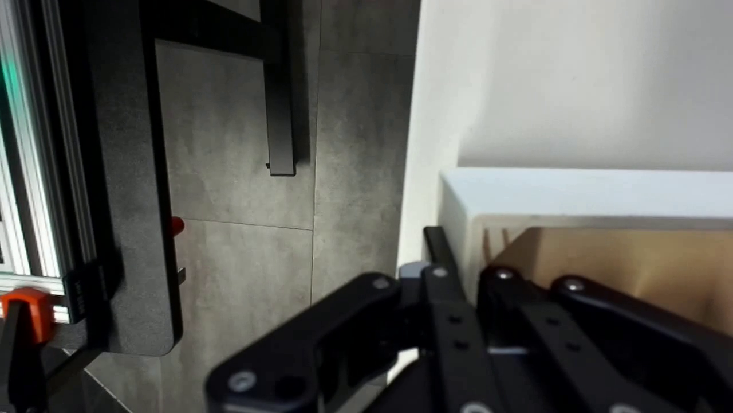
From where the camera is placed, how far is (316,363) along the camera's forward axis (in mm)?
93

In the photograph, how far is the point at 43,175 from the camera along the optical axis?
27.8cm

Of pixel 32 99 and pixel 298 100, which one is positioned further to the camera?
pixel 298 100

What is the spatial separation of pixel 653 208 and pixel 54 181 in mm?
341

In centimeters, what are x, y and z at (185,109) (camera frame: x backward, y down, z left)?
(-109.4, -25.7, 47.8)

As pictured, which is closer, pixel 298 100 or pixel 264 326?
pixel 298 100

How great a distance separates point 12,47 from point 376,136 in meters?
0.847

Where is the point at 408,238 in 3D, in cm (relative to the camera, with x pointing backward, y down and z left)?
(-20.6, 1.5, -1.9)

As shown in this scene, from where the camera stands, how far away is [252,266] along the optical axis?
120.5 cm

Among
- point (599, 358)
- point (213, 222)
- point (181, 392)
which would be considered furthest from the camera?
point (181, 392)

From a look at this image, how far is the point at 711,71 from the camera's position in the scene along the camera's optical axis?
0.174m

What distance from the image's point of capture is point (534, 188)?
15.8 cm

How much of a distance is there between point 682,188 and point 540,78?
0.069 meters

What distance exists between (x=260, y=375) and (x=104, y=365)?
160.7 cm

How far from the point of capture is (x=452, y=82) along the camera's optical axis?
0.184 metres

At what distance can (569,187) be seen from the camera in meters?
0.158

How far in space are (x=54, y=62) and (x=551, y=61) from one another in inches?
11.87

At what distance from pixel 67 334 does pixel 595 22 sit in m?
0.406

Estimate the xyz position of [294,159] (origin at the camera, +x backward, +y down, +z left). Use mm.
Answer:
(-1031, -121, 184)

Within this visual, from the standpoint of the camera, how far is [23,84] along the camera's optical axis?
0.261 meters

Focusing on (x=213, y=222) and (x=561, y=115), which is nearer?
(x=561, y=115)

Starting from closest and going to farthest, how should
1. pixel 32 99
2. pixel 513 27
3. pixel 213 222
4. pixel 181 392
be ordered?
pixel 513 27, pixel 32 99, pixel 213 222, pixel 181 392

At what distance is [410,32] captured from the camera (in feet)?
3.240
